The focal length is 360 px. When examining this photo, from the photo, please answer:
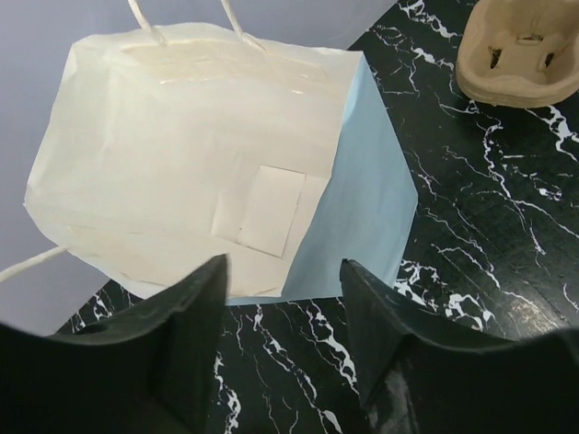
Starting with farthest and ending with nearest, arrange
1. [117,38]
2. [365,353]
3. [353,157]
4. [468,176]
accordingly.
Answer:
1. [468,176]
2. [117,38]
3. [353,157]
4. [365,353]

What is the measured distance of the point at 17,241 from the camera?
395 millimetres

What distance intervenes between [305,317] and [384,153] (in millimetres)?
262

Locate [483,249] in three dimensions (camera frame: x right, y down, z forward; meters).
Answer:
(0.194, 0.033, 0.356)

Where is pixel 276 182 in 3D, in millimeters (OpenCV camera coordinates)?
(-15, -41, 431)

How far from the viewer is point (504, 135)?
14.46 inches

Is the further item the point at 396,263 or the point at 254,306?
the point at 254,306

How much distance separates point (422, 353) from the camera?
0.195 feet

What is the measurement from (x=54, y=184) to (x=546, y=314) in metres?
0.415

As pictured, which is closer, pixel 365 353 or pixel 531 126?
pixel 365 353

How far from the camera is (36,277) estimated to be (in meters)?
0.458

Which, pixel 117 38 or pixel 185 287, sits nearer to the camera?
pixel 185 287

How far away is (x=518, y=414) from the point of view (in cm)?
4.0

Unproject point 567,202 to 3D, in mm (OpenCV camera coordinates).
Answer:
(262, -13, 334)

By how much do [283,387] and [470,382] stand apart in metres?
0.406

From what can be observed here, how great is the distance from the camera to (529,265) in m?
0.337

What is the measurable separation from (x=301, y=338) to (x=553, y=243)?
0.275m

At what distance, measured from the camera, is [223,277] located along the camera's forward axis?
0.129 meters

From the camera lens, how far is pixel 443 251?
0.371 meters

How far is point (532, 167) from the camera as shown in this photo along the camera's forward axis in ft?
1.153

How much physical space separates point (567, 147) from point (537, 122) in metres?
0.037

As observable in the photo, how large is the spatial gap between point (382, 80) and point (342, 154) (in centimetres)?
32.4

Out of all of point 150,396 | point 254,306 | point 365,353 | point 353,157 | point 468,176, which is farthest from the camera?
point 254,306
